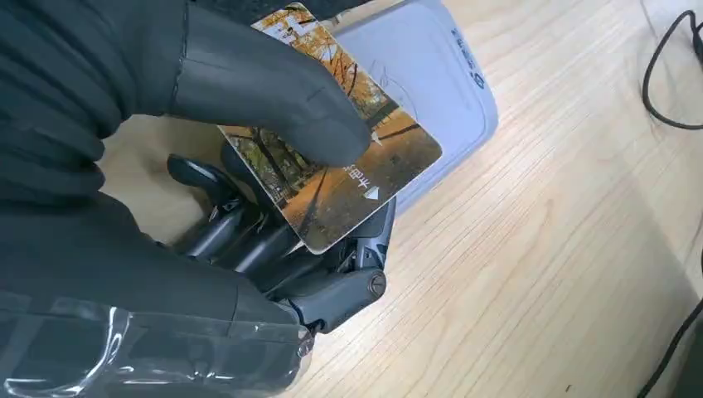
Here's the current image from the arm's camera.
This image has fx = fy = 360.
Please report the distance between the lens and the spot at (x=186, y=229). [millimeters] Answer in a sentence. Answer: Relative to the camera, the spot at (x=186, y=229) sits at a depth of 283 millimeters.
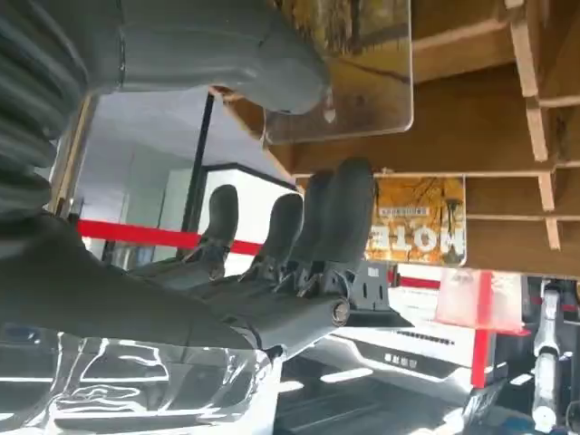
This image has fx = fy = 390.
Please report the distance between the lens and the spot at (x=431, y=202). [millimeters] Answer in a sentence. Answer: Relative to the camera, the spot at (x=431, y=202) sits at a depth of 162 millimeters.
